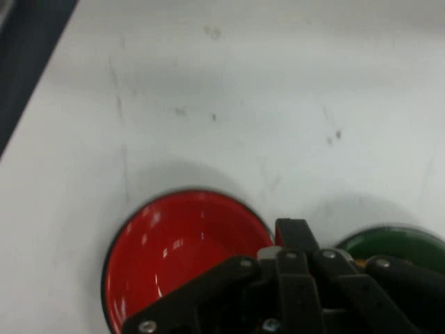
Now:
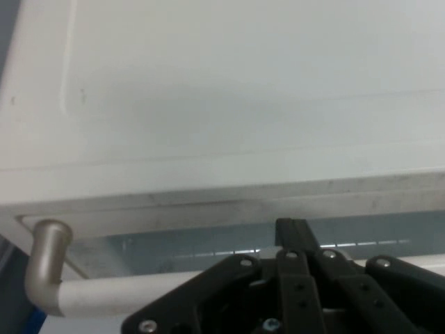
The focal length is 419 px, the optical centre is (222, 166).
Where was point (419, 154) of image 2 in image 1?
out of view
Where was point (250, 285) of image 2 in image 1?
moved
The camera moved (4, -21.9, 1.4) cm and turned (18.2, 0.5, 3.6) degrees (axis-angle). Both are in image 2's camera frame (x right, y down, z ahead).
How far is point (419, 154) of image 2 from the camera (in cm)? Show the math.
Same point in image 1: out of view, so can't triangulate
Depth by eye ≈ 23.1 cm
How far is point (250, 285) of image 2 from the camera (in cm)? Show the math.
Same point in image 1: it moved, so can't triangulate
Depth by eye ≈ 13.0 cm
